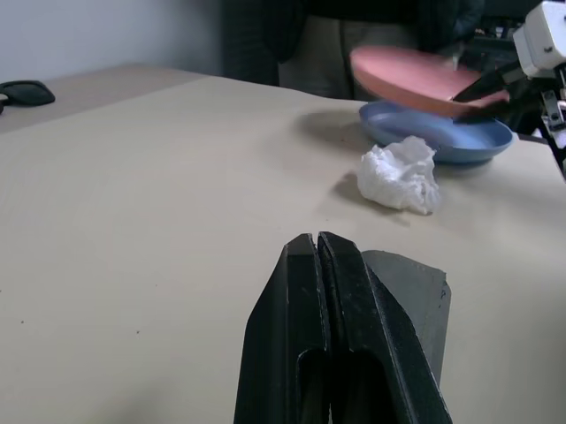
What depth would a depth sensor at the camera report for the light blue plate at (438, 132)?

Maybe 467 mm.

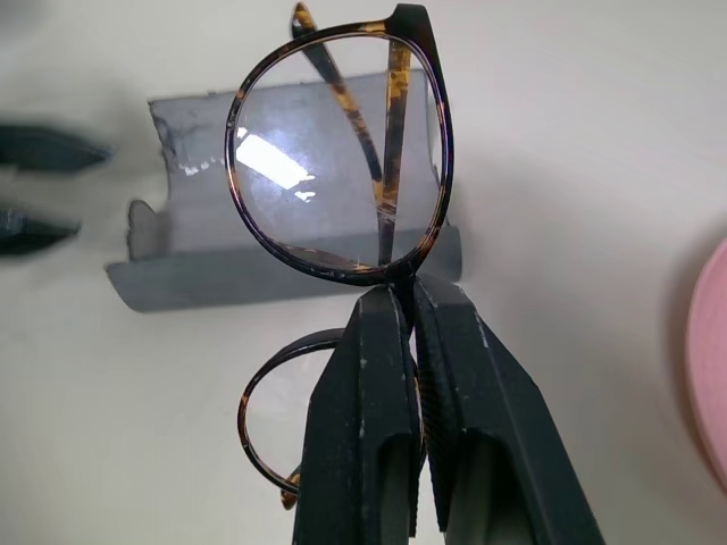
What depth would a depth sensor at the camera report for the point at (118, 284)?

Maybe 206 mm.

